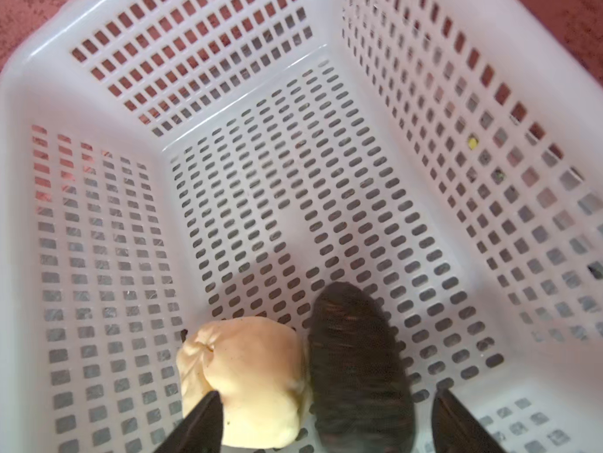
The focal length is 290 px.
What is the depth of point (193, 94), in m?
0.254
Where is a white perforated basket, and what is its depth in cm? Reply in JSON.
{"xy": [226, 75], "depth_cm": 25.2}
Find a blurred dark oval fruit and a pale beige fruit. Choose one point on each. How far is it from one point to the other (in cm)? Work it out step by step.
Blurred dark oval fruit: at (358, 385), depth: about 13.7 cm
Pale beige fruit: at (249, 375), depth: about 15.2 cm
Offset across the image: about 5.5 cm
Depth offset = 15.2 - 13.7 = 1.5 cm
Distance = sqrt(offset across the image^2 + depth offset^2) = sqrt(5.5^2 + 1.5^2) = 5.7 cm
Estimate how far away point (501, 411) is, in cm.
15.5
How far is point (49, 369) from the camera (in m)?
0.143
